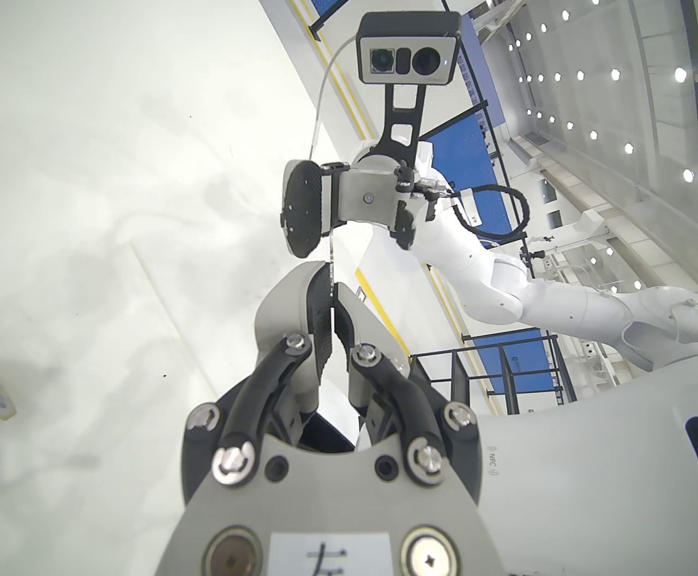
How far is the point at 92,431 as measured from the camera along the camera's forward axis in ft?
0.59

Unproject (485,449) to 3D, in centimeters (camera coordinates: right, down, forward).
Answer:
(20.9, 23.1, 36.0)

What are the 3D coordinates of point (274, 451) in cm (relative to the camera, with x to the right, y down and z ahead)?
(-1.6, 4.0, 6.2)

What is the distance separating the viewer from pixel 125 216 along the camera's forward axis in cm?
23.0

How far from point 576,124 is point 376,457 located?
268.78 inches

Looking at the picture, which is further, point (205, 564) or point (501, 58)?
point (501, 58)

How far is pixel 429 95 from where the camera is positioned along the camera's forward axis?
8.237ft

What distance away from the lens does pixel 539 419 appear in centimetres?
36.9

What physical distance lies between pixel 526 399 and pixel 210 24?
4926 mm

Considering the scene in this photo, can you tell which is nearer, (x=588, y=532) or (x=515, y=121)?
(x=588, y=532)

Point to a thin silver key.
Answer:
[331, 248]

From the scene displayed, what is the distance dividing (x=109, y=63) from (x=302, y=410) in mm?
381

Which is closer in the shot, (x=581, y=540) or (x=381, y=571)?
(x=381, y=571)

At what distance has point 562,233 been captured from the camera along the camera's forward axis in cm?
454.5

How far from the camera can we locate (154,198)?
0.26m

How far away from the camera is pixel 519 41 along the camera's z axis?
4.25 m

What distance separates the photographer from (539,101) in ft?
15.49

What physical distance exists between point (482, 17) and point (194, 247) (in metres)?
6.24
